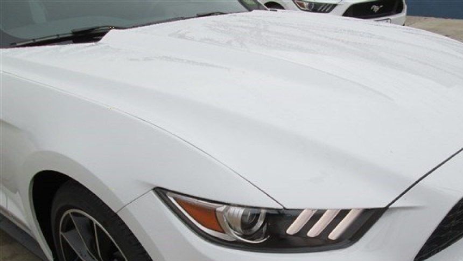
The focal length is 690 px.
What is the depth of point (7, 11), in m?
2.45
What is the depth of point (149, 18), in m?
2.61
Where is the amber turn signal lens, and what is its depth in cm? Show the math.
Pixel: (201, 214)
Edge pixels: (175, 198), (223, 229)
Apparent span = √((223 − 175)² + (229 − 198)²) = 57 px
True span ≈ 14.1 cm
Distance from the camera = focal length × true span / apparent span = 690 × 14.1 / 57 = 170.7 cm
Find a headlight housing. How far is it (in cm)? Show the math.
Pixel: (271, 225)
Edge pixels: (157, 193), (370, 226)
Apparent span = √((370 − 157)² + (226 − 193)²) = 216 px
True span ≈ 52.2 cm
Distance from the camera = focal length × true span / apparent span = 690 × 52.2 / 216 = 166.8 cm
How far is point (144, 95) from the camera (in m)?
1.90
